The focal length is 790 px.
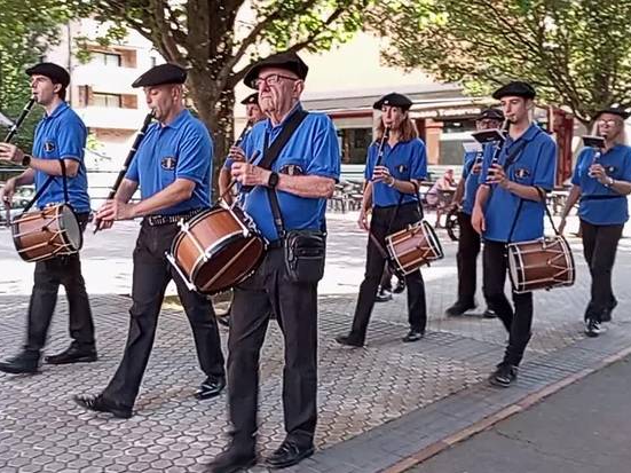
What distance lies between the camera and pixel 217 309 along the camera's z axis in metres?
7.66

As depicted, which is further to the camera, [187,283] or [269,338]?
[269,338]

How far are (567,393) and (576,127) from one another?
23904mm

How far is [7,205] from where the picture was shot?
590 cm

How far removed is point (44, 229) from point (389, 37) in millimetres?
10559

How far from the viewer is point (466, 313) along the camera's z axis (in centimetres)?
779

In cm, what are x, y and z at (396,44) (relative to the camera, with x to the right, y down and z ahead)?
(158, -376, 1542)

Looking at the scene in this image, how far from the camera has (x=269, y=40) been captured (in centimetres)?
891

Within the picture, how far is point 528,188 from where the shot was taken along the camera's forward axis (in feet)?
17.1

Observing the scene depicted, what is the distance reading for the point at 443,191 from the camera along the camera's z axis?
1792cm

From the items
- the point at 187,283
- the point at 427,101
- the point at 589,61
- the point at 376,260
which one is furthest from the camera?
the point at 427,101

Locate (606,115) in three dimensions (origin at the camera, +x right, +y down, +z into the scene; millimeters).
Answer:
(2496, -1043, 6845)

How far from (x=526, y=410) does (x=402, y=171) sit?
89.0 inches

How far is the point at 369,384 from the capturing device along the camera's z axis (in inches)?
210

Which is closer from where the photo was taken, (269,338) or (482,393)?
(482,393)

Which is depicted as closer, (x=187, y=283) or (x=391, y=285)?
(x=187, y=283)

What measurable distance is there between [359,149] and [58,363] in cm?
2902

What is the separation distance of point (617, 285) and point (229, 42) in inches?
216

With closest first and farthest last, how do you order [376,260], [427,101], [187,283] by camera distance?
[187,283]
[376,260]
[427,101]

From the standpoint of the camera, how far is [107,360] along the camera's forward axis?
225 inches

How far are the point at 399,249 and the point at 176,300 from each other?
2.99m

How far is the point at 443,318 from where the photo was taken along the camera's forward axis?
7.57 metres

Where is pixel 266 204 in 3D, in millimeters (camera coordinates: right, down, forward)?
(-239, -155, 3807)
